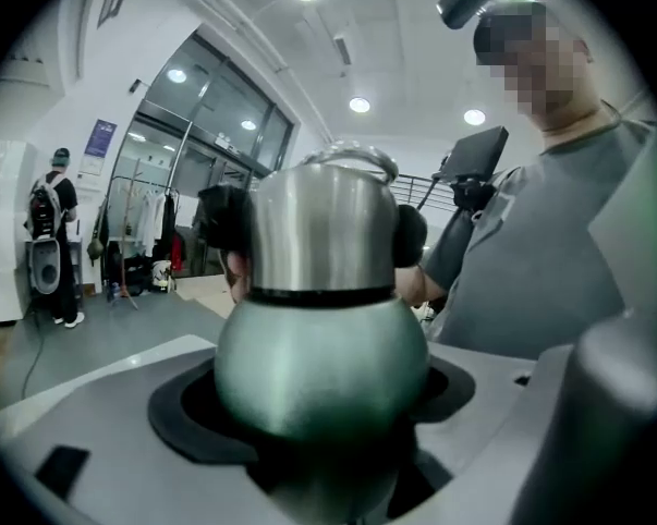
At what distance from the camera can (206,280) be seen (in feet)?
9.151

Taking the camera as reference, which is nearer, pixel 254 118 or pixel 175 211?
pixel 175 211

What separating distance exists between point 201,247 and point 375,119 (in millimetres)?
5684

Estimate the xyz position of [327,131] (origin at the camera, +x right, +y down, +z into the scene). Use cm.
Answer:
(1.4, -435.7, 463.4)

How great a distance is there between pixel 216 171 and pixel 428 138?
5.685 m

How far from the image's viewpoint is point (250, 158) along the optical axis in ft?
10.429

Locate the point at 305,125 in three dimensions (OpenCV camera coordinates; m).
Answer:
(-0.656, -4.260, 4.237)

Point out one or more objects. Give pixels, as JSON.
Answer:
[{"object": "travel cup", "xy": [321, 358]}]

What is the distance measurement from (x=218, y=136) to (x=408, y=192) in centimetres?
479.6

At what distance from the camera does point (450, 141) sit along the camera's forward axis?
3636 millimetres

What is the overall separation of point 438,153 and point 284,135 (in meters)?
4.557

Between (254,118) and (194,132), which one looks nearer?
(194,132)

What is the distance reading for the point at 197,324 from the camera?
152.9 centimetres

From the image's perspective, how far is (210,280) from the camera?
284.7 centimetres

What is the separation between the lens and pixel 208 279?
287.6cm

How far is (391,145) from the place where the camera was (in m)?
4.335

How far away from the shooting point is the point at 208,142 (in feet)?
7.151

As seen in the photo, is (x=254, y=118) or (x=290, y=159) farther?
(x=290, y=159)
